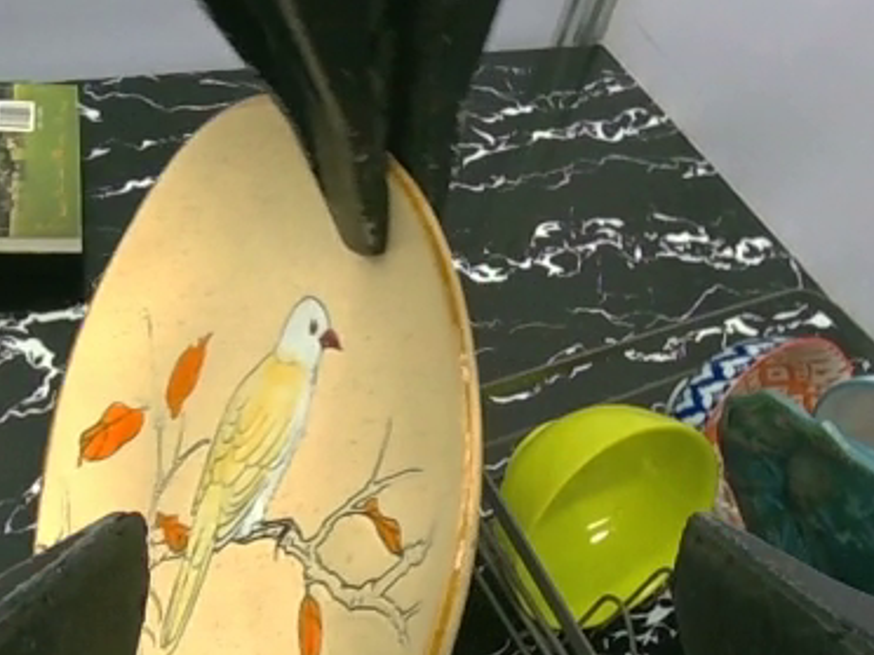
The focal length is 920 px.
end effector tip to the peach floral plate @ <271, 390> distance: 3.2 in
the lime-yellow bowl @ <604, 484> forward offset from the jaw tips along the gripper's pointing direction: 6.9 in
